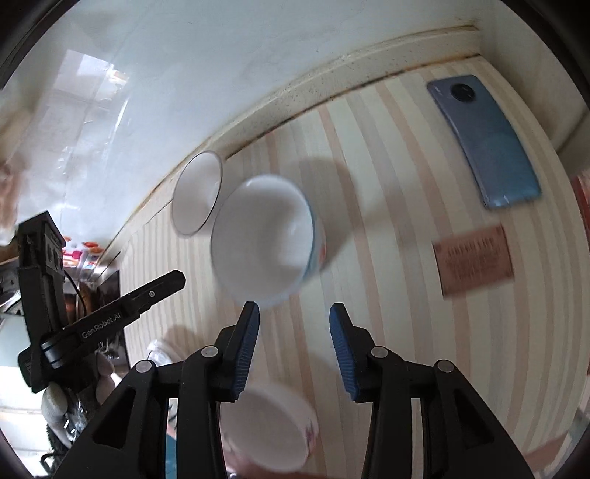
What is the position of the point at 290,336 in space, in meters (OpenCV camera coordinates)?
(-0.003, 0.093, 0.233)

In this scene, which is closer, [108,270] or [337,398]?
[337,398]

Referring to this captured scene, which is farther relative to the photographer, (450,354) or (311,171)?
(311,171)

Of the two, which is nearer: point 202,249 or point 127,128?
point 127,128

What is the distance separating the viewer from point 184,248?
0.355m

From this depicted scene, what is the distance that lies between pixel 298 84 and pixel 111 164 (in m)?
0.308

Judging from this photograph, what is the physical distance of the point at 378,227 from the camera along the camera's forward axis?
0.646 feet

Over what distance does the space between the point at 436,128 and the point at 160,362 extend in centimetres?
50.4

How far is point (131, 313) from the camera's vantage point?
0.398ft

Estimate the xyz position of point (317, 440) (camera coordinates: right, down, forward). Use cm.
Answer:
(2.8, 22.4, 19.8)

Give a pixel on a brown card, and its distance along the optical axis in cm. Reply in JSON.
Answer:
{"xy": [472, 260], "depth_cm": 14.8}

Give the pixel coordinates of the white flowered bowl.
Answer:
(271, 427)

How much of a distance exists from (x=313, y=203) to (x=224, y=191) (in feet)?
0.326

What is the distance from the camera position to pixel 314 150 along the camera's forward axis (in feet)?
0.790

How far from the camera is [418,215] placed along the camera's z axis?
178 mm

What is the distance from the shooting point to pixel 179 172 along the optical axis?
0.327 meters

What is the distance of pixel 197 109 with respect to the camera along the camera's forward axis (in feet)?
0.743

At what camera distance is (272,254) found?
0.256 metres

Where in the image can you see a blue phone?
[485,142]

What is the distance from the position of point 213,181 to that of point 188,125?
0.092 meters
